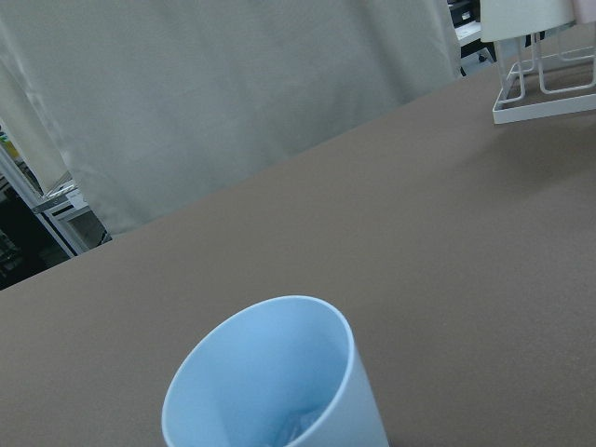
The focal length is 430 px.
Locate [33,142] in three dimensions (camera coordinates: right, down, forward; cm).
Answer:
(-75.3, -23.9, 122.6)

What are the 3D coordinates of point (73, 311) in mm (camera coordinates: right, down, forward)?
(-241, 92, 464)

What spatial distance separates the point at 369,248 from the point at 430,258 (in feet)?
0.179

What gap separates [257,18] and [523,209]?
0.902 meters

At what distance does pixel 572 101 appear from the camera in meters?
0.388

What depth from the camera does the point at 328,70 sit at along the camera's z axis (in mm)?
1098

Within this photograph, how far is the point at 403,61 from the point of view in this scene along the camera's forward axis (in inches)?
42.88

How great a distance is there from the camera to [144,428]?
0.279m

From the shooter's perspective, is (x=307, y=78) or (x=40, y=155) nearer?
(x=307, y=78)

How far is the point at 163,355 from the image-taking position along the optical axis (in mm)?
337

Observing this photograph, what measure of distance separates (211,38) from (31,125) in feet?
1.953

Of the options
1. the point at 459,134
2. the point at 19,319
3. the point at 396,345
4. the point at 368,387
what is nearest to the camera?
the point at 368,387

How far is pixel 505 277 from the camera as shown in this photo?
0.866ft

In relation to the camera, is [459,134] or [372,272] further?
[459,134]

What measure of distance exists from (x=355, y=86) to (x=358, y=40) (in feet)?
0.358

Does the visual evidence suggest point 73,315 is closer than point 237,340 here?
No

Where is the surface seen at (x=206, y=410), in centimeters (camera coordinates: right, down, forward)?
(-4.0, 8.0, 18.8)

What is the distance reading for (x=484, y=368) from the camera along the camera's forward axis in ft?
0.720

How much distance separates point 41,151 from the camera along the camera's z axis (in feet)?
4.081

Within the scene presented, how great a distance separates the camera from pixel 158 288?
1.411 ft

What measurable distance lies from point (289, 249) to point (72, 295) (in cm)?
28.0

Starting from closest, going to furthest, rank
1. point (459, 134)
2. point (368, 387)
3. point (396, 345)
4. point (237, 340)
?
point (368, 387) → point (237, 340) → point (396, 345) → point (459, 134)

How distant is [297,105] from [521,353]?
99.1 centimetres
